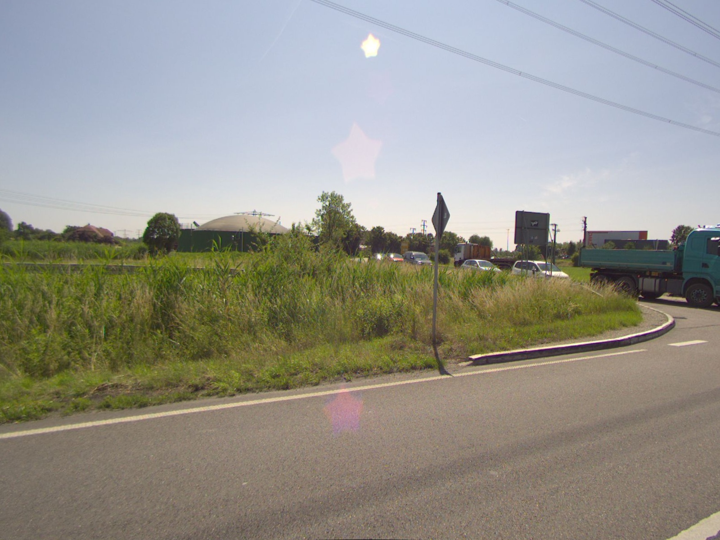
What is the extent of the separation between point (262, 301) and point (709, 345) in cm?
942

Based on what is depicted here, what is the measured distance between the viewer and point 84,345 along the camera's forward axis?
689 centimetres

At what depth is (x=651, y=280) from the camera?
2098 cm

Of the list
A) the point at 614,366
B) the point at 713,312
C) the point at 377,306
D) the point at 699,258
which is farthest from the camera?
the point at 699,258

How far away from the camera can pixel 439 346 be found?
7.67 m

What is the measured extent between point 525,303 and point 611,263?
14.6 meters

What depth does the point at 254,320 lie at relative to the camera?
8.40 meters

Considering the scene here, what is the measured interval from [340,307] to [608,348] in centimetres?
571

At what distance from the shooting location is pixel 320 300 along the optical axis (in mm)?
9284

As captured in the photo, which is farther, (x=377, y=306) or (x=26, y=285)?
(x=377, y=306)

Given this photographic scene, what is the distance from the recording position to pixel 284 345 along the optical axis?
7874 mm

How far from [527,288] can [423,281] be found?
381 centimetres

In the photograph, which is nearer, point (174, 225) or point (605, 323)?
point (605, 323)

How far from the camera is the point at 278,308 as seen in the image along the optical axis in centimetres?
889

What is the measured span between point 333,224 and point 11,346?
65.7 m

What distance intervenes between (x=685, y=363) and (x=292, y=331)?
268 inches

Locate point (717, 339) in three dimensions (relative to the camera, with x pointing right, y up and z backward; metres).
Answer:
(8.14, -1.53, -9.91)

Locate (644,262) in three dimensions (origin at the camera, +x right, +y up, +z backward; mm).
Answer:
(13776, 368, -21174)

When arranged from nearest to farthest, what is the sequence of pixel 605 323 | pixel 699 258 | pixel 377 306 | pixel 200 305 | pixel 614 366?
pixel 614 366 < pixel 200 305 < pixel 377 306 < pixel 605 323 < pixel 699 258

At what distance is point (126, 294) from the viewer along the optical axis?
26.3 ft

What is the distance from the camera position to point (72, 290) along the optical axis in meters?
7.49

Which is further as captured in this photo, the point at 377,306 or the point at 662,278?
the point at 662,278

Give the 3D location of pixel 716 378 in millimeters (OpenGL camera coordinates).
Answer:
(5091, -1489, -6210)
